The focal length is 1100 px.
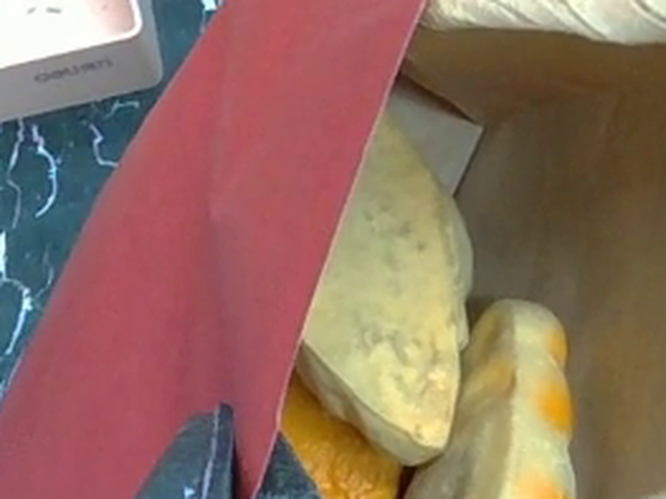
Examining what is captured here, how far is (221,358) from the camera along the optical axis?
5.65 inches

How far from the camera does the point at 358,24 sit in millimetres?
146

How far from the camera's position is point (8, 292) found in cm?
42.9

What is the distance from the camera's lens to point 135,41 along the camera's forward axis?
42.3 centimetres

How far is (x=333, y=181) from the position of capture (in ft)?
0.448

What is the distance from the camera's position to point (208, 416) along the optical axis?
5.42 inches

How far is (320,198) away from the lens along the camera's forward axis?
0.137 m
